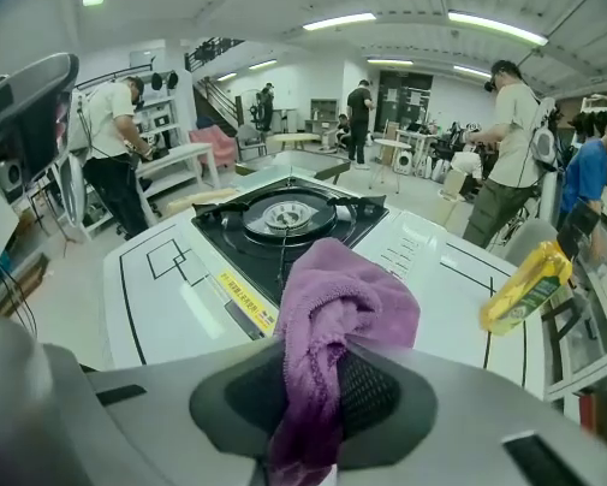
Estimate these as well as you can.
- depth from camera for the surface at (396, 252)
(in metres) Reply in plain English.
- Judging by eye, the surface at (396, 252) is 0.195 m from the camera.
- Looking at this photo, what's the depth of the stove at pixel (283, 219) (metres)? Reply in plain English.
- The stove at pixel (283, 219) is at a depth of 0.257 m.
- Which is the closer of the two, the surface at (458, 208) or the surface at (184, 142)? Reply in plain English.
- Checking the surface at (458, 208) against the surface at (184, 142), the one with less depth is the surface at (458, 208).
- Identify the one closer to the camera: the surface at (171, 315) or the surface at (390, 161). Reply in plain English.
- Weighing the surface at (171, 315) against the surface at (390, 161) for camera distance, the nearer is the surface at (171, 315).
- Is the surface at (255, 249) at less than 0.1 m from the camera? (yes/no)
- no
